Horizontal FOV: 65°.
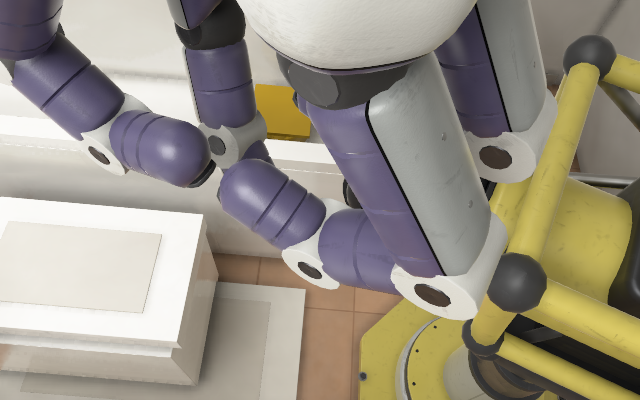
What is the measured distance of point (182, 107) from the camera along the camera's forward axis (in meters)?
1.671

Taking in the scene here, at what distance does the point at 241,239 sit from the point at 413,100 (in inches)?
54.92

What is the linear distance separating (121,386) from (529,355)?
1108mm

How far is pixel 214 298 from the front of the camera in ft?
4.846

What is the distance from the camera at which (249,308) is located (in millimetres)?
1469

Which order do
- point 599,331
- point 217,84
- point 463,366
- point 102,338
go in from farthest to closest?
point 463,366
point 102,338
point 599,331
point 217,84

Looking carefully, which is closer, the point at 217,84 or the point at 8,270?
the point at 217,84

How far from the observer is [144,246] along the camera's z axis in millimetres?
1095

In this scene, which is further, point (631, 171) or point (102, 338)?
point (631, 171)

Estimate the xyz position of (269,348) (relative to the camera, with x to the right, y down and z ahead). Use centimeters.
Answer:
(-14.3, 42.0, 141.8)

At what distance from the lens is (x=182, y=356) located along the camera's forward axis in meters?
1.150

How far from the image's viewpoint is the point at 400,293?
0.540ft

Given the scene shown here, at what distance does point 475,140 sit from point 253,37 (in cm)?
146.8

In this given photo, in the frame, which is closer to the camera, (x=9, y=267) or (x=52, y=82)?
(x=52, y=82)

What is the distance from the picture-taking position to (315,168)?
111.3 cm

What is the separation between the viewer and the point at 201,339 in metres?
1.356

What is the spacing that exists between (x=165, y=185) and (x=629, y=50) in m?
1.467

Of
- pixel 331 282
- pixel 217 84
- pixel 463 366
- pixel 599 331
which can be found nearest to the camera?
pixel 331 282

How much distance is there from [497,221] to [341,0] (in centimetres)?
9.8

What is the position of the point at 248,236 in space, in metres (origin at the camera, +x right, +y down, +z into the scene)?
(-0.207, 0.106, 1.450)

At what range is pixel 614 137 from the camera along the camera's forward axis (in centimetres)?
162.0

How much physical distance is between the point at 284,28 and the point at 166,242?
3.560 feet

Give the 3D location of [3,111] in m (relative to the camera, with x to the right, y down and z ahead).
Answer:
(-1.023, -0.286, 1.620)
